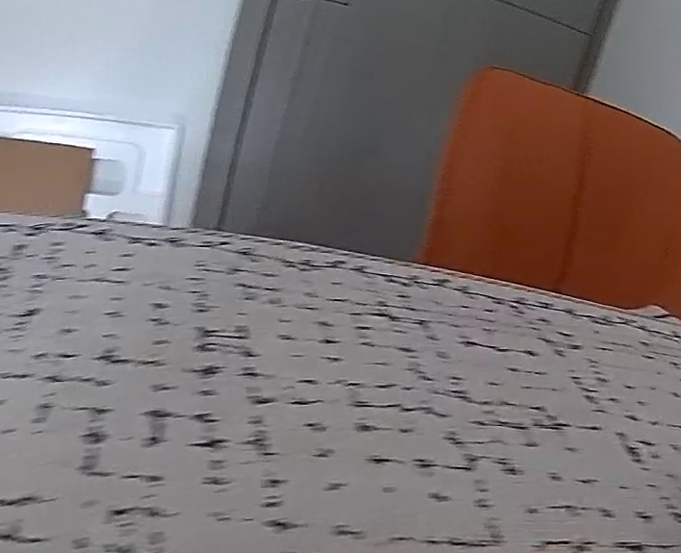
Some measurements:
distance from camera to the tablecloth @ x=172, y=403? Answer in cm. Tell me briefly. It's about 28.7 centimetres away.
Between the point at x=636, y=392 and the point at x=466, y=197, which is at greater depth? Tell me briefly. The point at x=466, y=197, by depth.
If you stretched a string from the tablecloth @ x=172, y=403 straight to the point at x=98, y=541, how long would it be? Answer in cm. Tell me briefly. They're about 8.8 centimetres apart.
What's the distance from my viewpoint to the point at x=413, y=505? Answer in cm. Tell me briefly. I'd estimate 26.2 centimetres.
